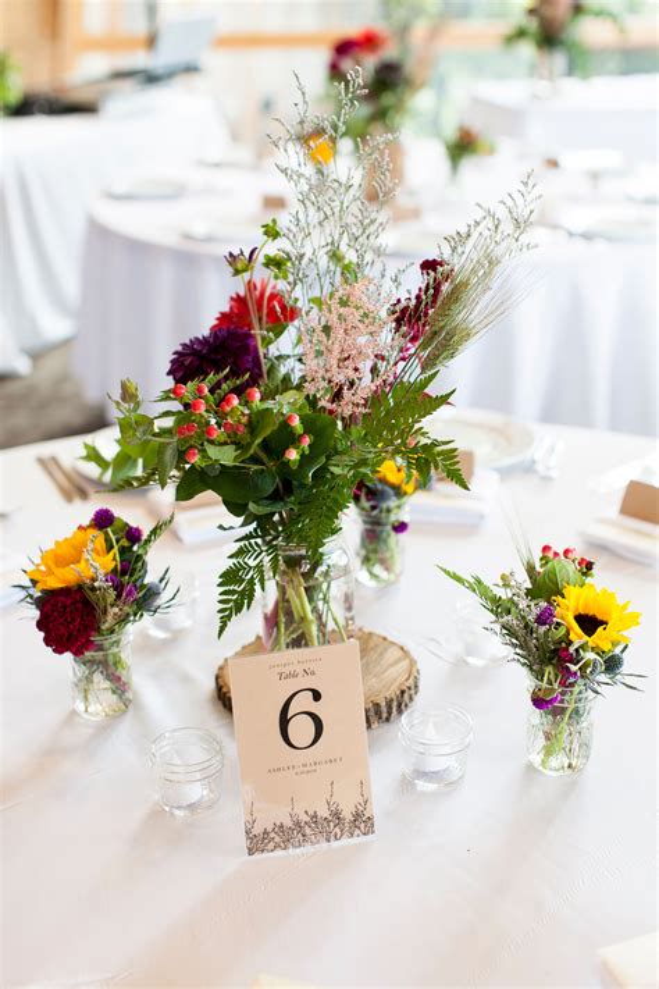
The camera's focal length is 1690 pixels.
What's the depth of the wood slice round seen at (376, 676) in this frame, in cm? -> Approx. 163.6 cm
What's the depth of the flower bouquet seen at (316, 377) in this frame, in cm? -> Approx. 139.3 cm
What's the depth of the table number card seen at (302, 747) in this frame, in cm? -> Approx. 144.3 cm
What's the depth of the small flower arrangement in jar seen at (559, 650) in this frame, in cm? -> Approx. 145.4 cm
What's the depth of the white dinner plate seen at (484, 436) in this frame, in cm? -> Approx. 224.6 cm
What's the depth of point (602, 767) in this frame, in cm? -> Approx. 153.9 cm
